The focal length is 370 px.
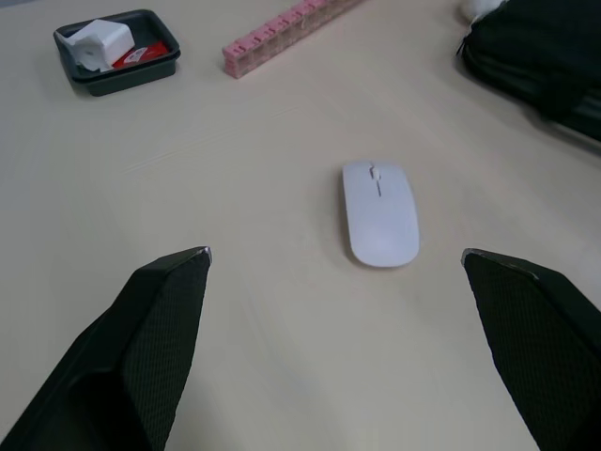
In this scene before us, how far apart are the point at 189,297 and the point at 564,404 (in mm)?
76

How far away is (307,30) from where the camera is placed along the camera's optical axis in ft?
1.580

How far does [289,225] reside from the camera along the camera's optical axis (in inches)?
12.01

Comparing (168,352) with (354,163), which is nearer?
(168,352)

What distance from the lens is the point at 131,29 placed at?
451 mm

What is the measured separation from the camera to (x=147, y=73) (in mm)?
406

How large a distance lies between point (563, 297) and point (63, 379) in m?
0.086

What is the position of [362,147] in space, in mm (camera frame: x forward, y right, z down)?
(363, 61, -76)

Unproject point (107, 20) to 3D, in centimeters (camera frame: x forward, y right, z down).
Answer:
(44.3, -23.4, -24.8)

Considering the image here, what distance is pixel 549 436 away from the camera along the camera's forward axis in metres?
0.066

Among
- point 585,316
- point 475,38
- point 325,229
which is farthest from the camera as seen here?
point 475,38

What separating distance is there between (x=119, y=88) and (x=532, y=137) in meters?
0.442

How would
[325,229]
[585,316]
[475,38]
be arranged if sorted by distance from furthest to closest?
1. [475,38]
2. [325,229]
3. [585,316]

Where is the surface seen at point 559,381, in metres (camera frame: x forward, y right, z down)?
(0.064, 0.045, 0.028)

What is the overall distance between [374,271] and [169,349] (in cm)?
22.3

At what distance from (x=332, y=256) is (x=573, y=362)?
0.744 feet

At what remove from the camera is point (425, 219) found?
0.312m

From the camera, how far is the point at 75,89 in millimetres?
422

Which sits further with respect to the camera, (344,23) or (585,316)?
(344,23)

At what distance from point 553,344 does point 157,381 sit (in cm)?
7.2

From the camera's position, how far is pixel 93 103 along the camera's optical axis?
1.333ft

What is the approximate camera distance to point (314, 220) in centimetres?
30.8
